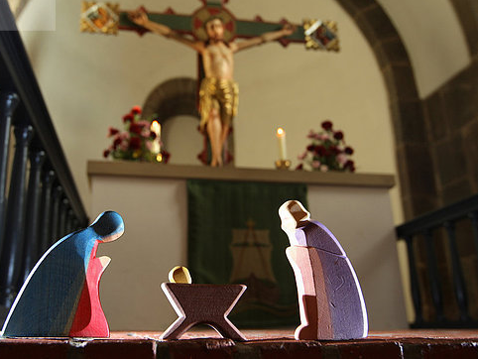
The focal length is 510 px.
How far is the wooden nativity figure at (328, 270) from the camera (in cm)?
68.8
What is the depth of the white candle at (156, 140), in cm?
380.5
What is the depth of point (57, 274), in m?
0.678
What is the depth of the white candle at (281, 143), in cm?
402.0
